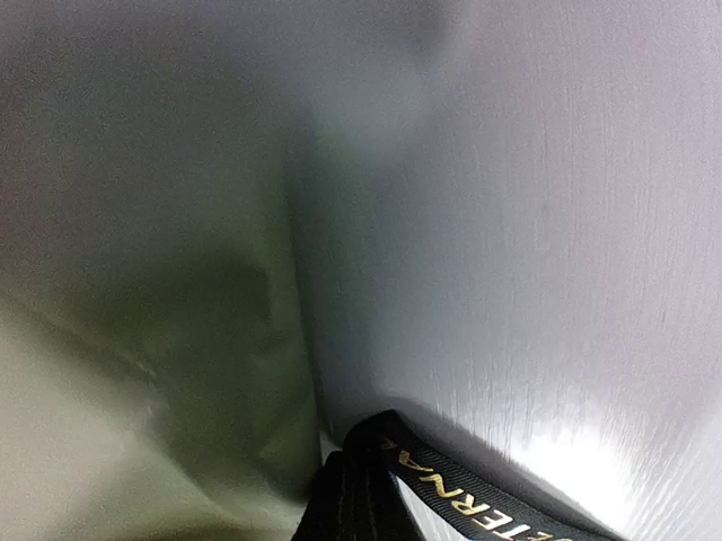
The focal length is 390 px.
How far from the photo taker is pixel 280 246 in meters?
0.082

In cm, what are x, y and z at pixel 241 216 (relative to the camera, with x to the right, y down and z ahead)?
(-2.4, -1.2, 8.1)

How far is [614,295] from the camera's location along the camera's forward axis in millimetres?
52

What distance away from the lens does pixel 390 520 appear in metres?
0.063

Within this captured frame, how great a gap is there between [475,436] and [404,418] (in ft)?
0.057

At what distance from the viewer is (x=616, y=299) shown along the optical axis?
0.170ft

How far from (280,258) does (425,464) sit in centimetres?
5.7

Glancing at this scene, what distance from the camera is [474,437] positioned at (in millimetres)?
77

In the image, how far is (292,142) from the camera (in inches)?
2.84

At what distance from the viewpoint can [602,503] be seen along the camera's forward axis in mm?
72

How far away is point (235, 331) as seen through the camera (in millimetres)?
88

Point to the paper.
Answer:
[134, 371]

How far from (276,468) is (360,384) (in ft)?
0.115

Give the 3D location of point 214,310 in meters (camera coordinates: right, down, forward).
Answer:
(-0.032, 0.009, 0.086)
